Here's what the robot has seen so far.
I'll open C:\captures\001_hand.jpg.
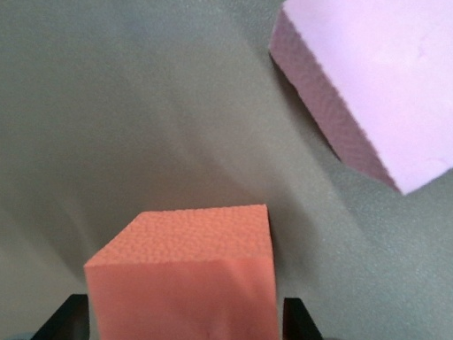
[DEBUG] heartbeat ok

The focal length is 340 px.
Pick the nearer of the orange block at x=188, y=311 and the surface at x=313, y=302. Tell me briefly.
Closer: the orange block at x=188, y=311

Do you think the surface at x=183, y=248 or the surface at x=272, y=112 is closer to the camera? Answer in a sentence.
It's the surface at x=183, y=248.

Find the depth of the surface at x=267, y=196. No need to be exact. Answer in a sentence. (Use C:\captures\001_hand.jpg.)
It's about 16 cm away.

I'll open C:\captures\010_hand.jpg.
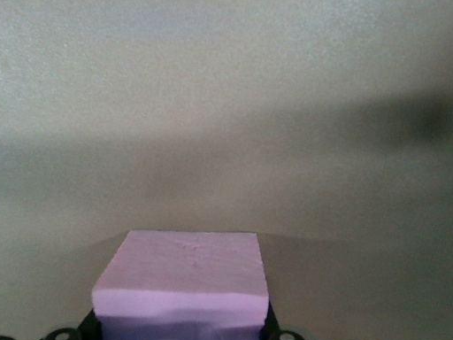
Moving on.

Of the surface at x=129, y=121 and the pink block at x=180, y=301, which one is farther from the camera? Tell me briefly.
The surface at x=129, y=121.

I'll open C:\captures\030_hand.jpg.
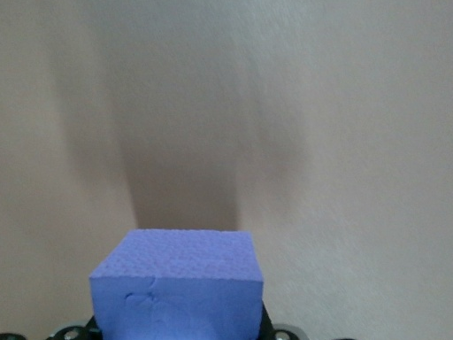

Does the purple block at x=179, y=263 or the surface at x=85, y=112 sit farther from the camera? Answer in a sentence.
The surface at x=85, y=112 sits farther back.

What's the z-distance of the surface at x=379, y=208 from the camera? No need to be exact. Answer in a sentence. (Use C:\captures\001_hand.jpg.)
That's 15 cm.

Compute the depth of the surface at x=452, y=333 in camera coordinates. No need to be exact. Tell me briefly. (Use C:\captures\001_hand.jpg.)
Close to 16 cm.

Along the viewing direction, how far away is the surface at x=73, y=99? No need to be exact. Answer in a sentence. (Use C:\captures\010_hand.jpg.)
It's about 15 cm away.

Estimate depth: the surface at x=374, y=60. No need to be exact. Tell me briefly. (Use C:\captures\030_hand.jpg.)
19 cm, roughly.

